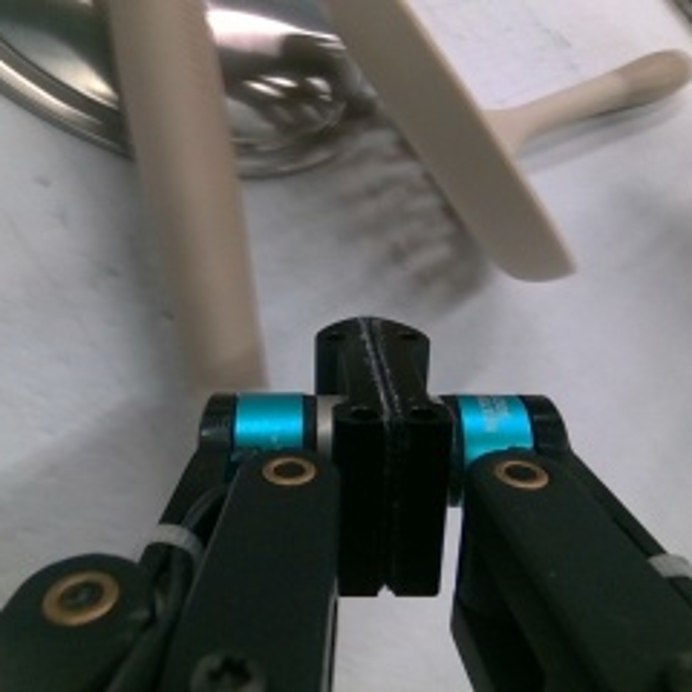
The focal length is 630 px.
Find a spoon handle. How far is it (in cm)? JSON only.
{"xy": [168, 64], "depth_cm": 11.3}
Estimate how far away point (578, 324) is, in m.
0.211
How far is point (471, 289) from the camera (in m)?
0.190
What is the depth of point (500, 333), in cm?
18.8
